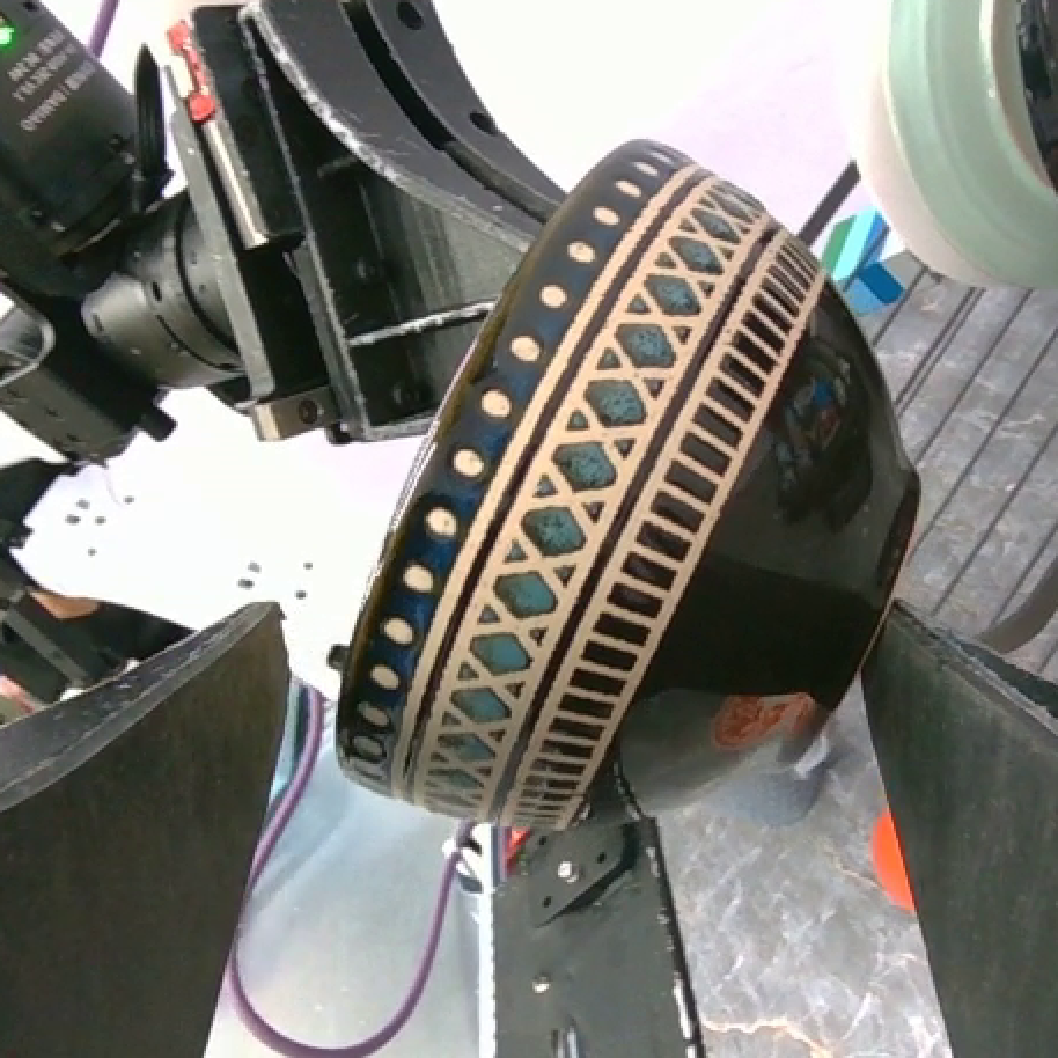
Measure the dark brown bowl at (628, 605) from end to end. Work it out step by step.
Physical size ≈ 8.4 cm
Opposite edges: (507, 824), (798, 242)
Apparent size = √((798 - 507)² + (824 - 242)²) = 651 px
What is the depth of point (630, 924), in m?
0.46
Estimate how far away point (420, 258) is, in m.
0.23
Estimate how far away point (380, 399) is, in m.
0.23
